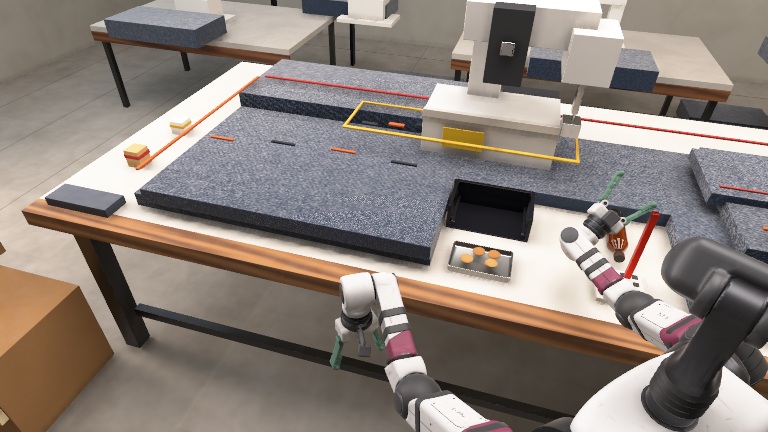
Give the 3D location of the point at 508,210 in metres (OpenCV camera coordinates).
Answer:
(0.421, -0.019, 1.633)

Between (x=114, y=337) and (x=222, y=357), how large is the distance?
514 mm

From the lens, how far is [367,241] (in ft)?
4.581

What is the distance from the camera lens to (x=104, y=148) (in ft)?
11.315

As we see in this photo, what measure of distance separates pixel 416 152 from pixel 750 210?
1089mm

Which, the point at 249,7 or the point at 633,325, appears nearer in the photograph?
the point at 633,325

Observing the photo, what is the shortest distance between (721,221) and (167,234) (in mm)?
1747

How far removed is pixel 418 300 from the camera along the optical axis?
1314 mm

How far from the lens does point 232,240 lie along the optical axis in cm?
149.5

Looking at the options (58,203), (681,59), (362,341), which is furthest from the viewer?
(681,59)

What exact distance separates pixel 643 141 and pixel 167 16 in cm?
308.0

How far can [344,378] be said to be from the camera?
6.578 feet

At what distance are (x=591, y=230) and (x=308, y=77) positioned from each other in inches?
58.50

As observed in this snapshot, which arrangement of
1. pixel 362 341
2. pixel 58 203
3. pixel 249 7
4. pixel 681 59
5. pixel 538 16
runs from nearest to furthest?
pixel 362 341
pixel 538 16
pixel 58 203
pixel 681 59
pixel 249 7

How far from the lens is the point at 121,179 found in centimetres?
175.0

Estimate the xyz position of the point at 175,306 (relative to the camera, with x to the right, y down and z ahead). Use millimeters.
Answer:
(-992, 431, 2296)

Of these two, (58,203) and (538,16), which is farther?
(58,203)

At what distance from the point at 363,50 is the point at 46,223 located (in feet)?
13.480

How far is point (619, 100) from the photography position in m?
4.274

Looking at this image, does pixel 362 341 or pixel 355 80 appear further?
pixel 355 80

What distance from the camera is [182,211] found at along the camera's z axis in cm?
157.7

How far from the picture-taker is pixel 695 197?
163.1cm

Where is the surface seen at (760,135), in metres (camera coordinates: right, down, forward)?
(1.650, -0.353, 2.115)
